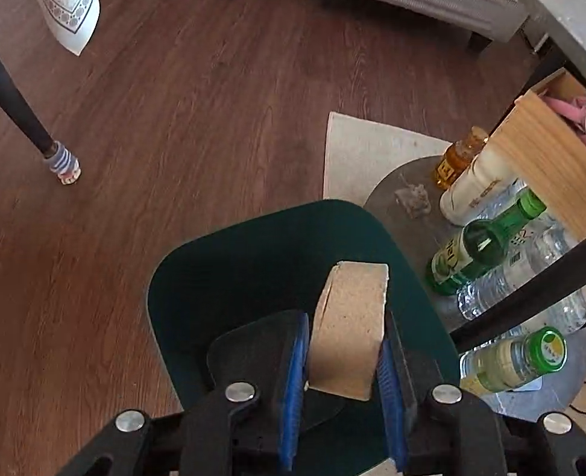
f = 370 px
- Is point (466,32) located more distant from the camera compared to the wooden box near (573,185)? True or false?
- True
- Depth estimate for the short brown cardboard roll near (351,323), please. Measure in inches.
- Around 4.1 inches
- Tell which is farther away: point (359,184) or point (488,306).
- Point (359,184)
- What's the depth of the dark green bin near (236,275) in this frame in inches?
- Around 15.7 inches
